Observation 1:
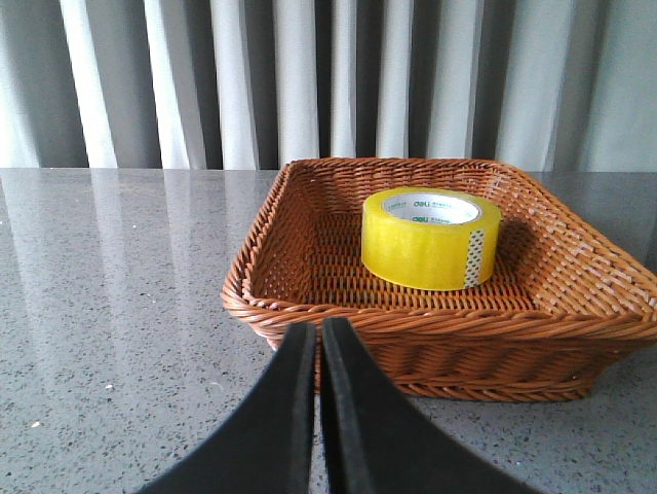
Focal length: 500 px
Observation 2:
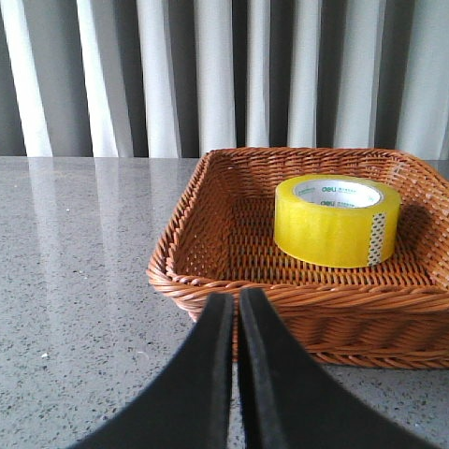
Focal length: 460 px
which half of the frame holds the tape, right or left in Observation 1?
Right
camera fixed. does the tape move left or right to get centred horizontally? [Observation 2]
Left
